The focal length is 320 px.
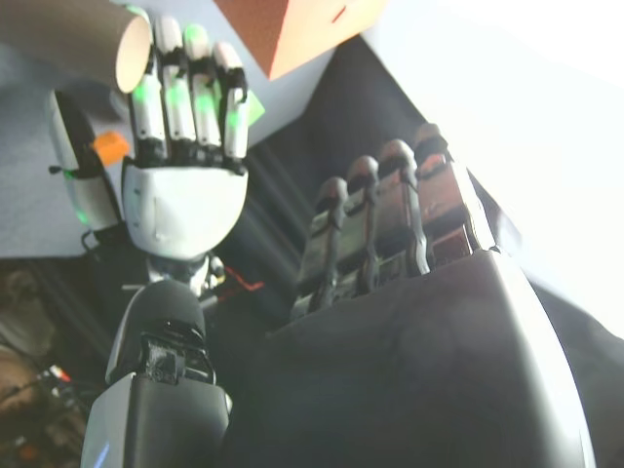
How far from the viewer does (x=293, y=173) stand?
2.767 ft

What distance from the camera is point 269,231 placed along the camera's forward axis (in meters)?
0.833

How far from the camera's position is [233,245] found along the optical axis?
81.0 centimetres

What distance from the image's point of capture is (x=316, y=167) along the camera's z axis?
852mm

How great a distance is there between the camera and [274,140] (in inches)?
32.63

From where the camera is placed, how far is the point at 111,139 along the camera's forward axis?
348 mm

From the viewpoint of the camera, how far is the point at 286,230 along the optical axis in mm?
844
